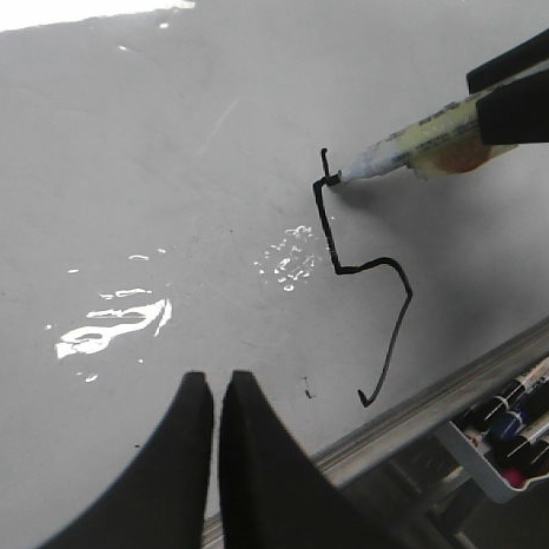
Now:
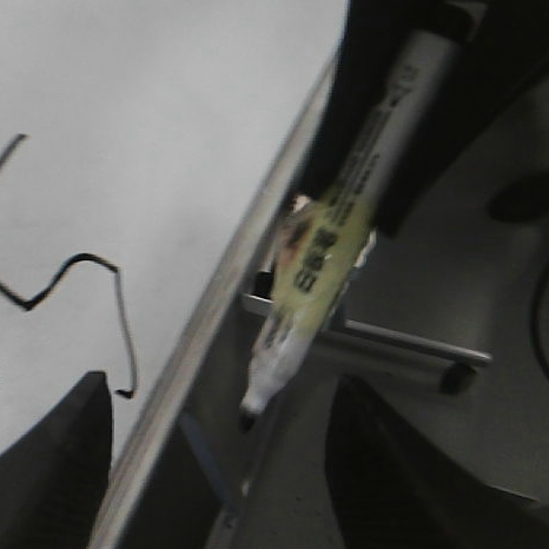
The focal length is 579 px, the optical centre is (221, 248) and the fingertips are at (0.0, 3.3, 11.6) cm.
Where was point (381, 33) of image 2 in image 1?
out of view
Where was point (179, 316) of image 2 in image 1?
[433, 372]
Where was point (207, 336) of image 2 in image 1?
[447, 410]
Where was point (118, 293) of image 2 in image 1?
[401, 314]
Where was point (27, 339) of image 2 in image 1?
[325, 295]
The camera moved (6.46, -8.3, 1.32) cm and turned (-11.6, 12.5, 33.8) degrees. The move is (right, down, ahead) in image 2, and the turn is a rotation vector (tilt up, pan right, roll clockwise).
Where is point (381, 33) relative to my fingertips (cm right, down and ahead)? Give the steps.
Match in image 1: out of view, so can't triangulate
Depth by eye ≈ 13.5 cm
Right of the camera = (x - centre x) * depth / focal length = (381 - 221) * 13.5 / 579 = 3.7 cm
Down from the camera = (y - centre y) * depth / focal length = (33 - 248) * 13.5 / 579 = -5.0 cm
Offset = (right, down, depth) - fingertips = (3.7, -5.0, 13.5) - (0.0, 3.3, 11.6) = (3.7, -8.3, 1.9) cm
If I closed now, would that point be between the fingertips? no
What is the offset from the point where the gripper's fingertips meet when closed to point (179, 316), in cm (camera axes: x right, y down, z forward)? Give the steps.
Match in image 1: (433, 372)
Lens distortion: small
Without the rotation = (433, 372) rotated by (11.6, -12.5, -33.8) degrees = (302, 161)
Disparity in y = 161 - 316 = -155 px
Pixels from centre = 161 - 248 = -87 px
Depth = (focal length * move down - pixels from centre * move ahead) / disparity = (579 * (-8.3) - (-87) * 1.32) / (-155) = (-4805.7 - (-114.84)) / (-155) = -4690.86 / (-155) = 30.3 cm
Right of the camera = (x - centre x) * depth / focal length = (179 - 221) * 30.3 / 579 = -2.2 cm
Down from the camera = (y - centre y) * depth / focal length = (316 - 248) * 30.3 / 579 = 3.6 cm
Offset = (right, down, depth) - fingertips = (-2.2, 3.6, 30.3) - (0.0, 3.3, 11.6) = (-2.2, 0.3, 18.7) cm
If I closed now, would that point be between the fingertips? no
